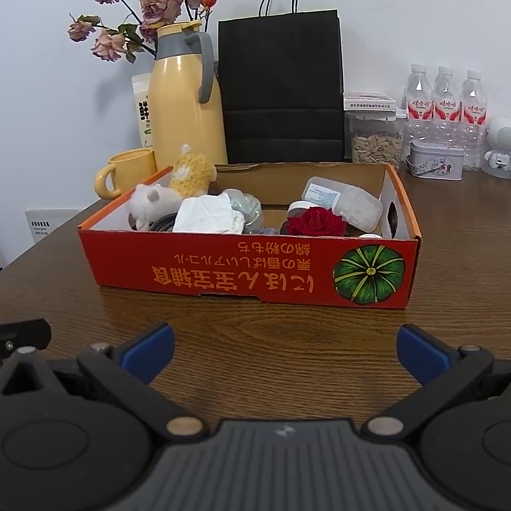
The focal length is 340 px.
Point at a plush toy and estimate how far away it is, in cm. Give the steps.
Position in the image: (192, 173)
Opposite edges: (174, 164), (208, 186)
Span in pixels = sqrt((208 - 174)**2 + (186 - 164)**2) = 40 px
True span ~ 5.4 cm
Depth = focal length * true span / span in pixels = 340 * 5.4 / 40 = 45.9 cm
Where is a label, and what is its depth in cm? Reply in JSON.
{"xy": [320, 194], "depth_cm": 40.8}
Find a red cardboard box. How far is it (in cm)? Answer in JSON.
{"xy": [281, 269], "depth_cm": 28.3}
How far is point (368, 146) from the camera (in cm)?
62.5
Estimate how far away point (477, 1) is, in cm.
52.1
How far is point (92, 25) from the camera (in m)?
0.56
